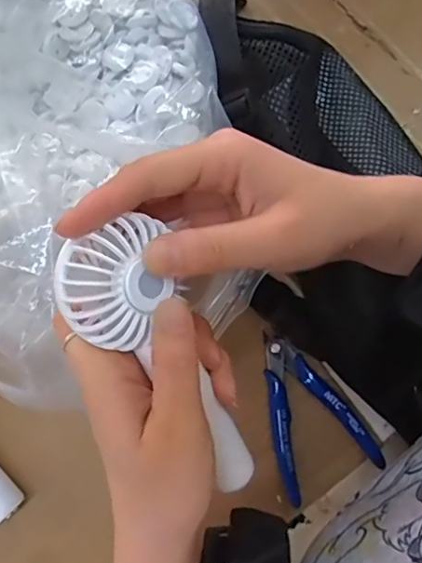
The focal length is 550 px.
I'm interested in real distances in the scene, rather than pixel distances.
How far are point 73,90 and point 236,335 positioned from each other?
199 mm

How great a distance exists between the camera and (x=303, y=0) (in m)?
0.43

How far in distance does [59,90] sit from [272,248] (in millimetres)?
203

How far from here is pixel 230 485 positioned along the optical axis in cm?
26.7

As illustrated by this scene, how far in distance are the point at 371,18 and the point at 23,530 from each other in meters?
0.46

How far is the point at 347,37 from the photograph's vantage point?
0.43m

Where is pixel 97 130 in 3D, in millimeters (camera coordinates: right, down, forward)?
(-70, -93, 334)

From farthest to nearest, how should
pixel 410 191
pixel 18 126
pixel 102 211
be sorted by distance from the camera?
1. pixel 18 126
2. pixel 410 191
3. pixel 102 211

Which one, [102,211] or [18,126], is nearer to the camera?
[102,211]

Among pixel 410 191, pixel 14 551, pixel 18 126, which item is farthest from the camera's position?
pixel 14 551

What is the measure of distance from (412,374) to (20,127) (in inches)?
11.55

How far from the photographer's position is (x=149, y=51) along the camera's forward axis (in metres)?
0.34

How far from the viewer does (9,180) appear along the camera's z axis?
284 mm

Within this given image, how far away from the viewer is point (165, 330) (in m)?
0.22

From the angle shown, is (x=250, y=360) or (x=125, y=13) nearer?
(x=125, y=13)

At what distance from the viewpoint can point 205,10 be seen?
0.35m

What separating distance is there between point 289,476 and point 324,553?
0.367 feet

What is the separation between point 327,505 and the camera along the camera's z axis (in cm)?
38.1

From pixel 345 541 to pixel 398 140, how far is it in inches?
10.40

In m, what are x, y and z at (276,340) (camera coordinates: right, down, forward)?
(0.047, 0.042, 0.392)

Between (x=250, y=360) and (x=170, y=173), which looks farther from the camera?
(x=250, y=360)

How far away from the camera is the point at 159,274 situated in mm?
219

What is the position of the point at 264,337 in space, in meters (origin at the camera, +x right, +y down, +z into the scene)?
(0.038, 0.040, 0.392)
